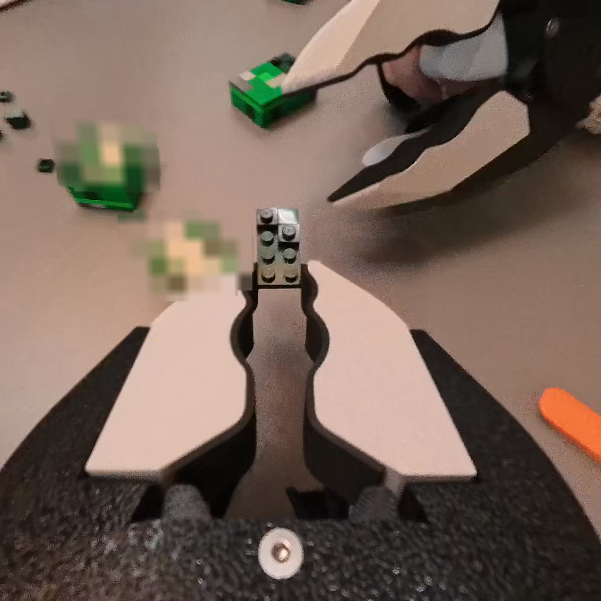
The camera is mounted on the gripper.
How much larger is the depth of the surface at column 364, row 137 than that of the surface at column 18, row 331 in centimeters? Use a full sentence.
The distance from the camera to the surface at column 364, row 137 exceeds that to the surface at column 18, row 331 by 7.6 cm.
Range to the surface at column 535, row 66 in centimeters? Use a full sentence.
The surface at column 535, row 66 has a depth from the camera of 15.8 cm.
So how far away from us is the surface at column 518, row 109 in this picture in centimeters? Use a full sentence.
The z-distance from the camera to the surface at column 518, row 109 is 16.3 cm.
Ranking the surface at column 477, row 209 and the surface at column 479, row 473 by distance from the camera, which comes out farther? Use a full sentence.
Given the surface at column 477, row 209 and the surface at column 479, row 473, the farther one from the lens is the surface at column 477, row 209.
